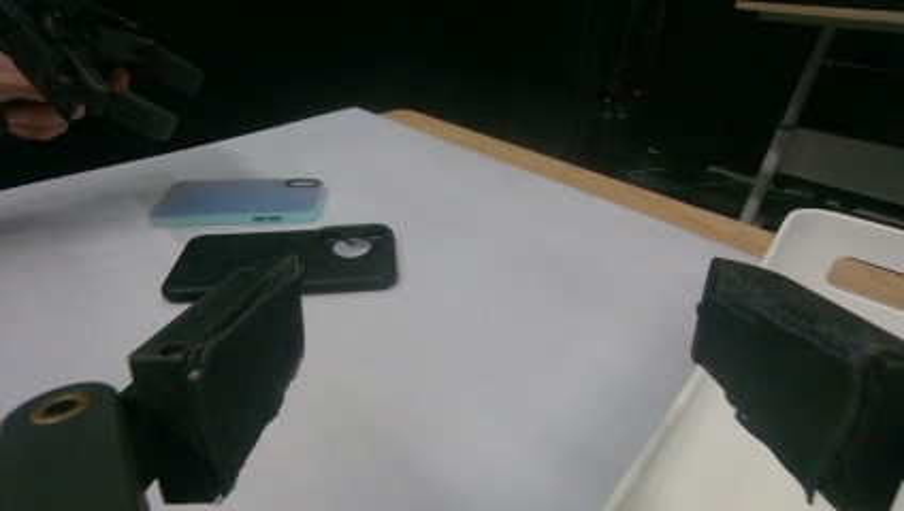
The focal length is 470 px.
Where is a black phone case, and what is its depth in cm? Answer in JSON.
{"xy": [346, 252], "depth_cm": 36.9}
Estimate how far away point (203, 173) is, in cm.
49.8
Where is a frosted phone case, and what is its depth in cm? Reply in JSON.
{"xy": [214, 201], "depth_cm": 42.8}
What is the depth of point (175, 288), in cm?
31.6
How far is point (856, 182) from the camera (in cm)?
135.2
